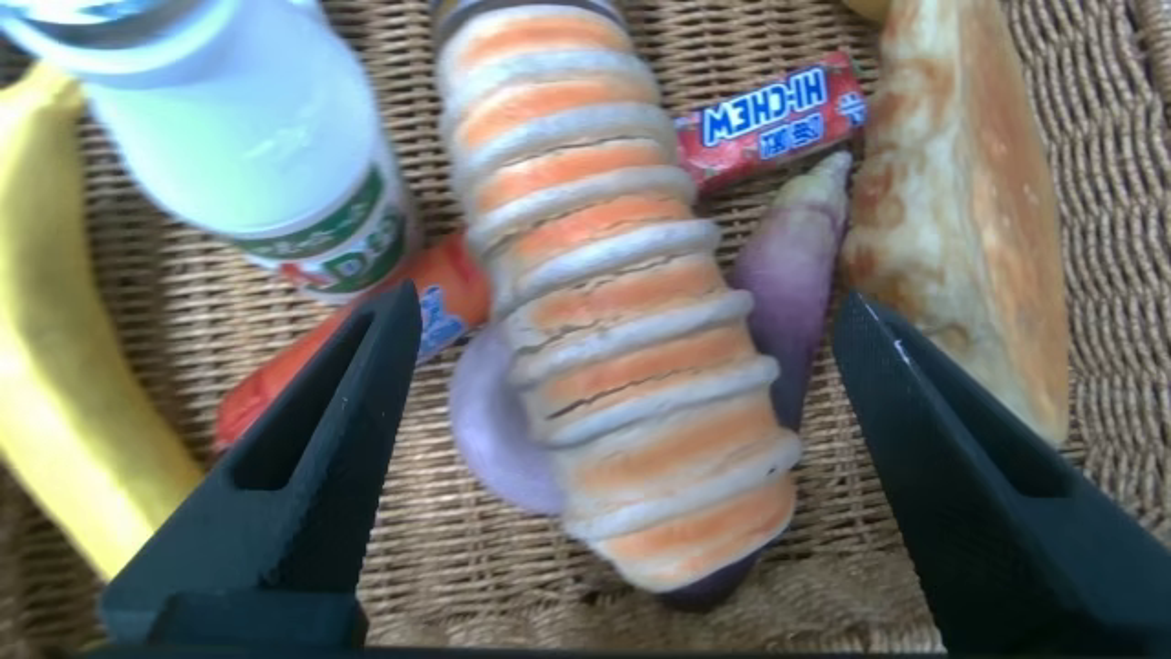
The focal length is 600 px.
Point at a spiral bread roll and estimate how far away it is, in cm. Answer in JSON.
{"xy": [644, 376], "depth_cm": 13.7}
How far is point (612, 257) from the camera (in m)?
0.138
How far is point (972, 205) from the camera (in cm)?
17.4
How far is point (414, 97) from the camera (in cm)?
22.4
